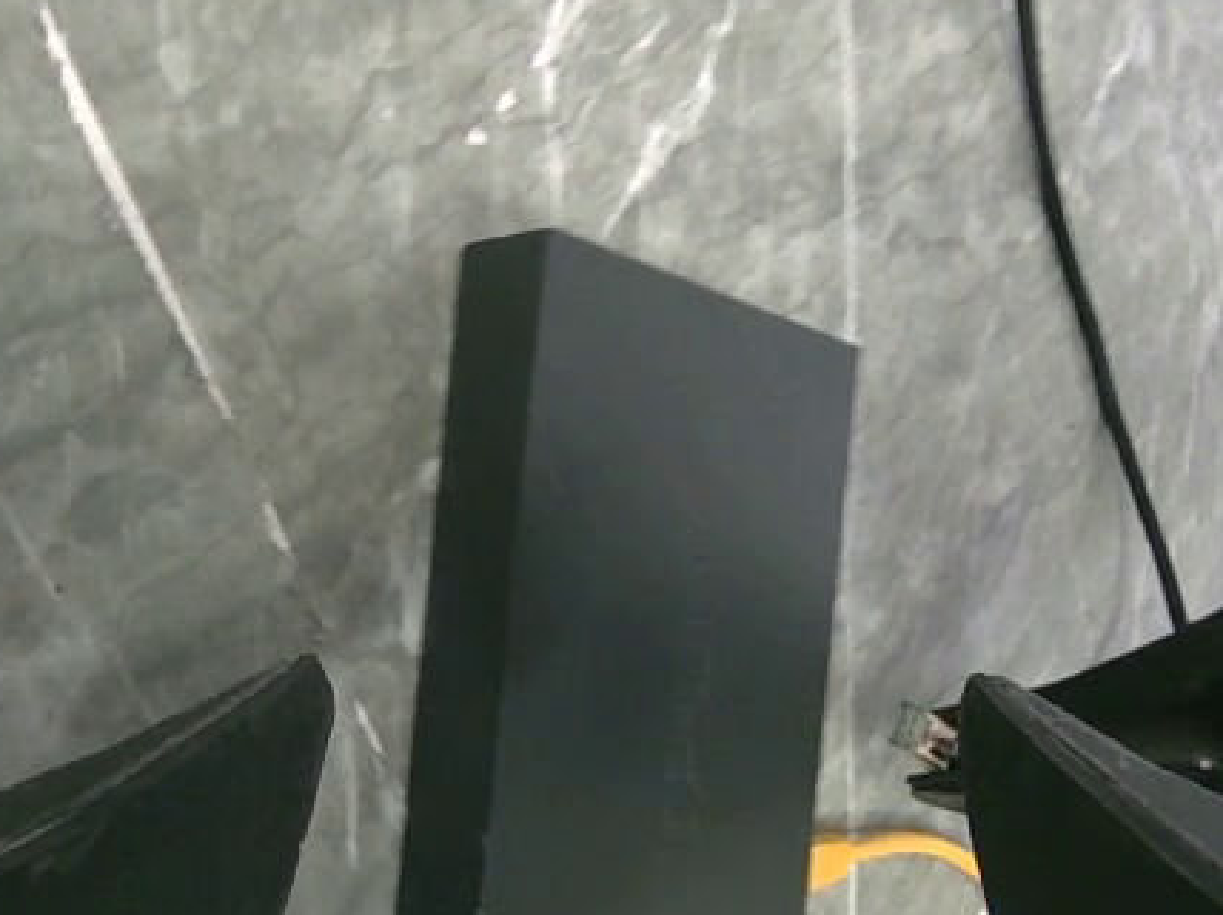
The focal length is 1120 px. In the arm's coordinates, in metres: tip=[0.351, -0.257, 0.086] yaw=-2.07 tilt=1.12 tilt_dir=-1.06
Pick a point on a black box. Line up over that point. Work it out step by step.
Black box: pixel (640, 511)
Spot straight below the gripper: (345, 655)
Offset right in the image ≈ 0.047 m
Offset up in the image ≈ 0.027 m
Image right, in the arm's axes = (cos(yaw), sin(yaw)) = (cos(-2.07), sin(-2.07)) = (-0.479, -0.878)
Image up, in the arm's axes = (-sin(yaw), cos(yaw)) = (0.878, -0.479)
Move = offset right * image right + offset up * image up = 0.047 * (-0.479, -0.878) + 0.027 * (0.878, -0.479) = (0.001, -0.054) m
Goal = tip + move = (0.351, -0.257) + (0.001, -0.054) = (0.352, -0.311) m
Length of the move = sqrt(0.001^2 + (-0.054)^2) = 0.054 m
Lined up to begin with (within 0.02 m)? 0.054 >= 0.02, so no
